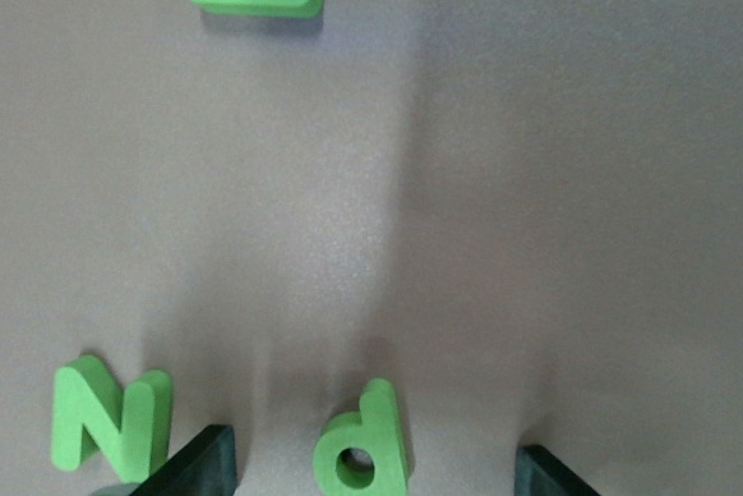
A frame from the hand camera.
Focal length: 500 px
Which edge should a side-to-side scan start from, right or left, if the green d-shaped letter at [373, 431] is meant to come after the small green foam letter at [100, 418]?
left
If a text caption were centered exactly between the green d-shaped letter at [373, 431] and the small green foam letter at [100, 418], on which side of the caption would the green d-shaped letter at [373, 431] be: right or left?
right
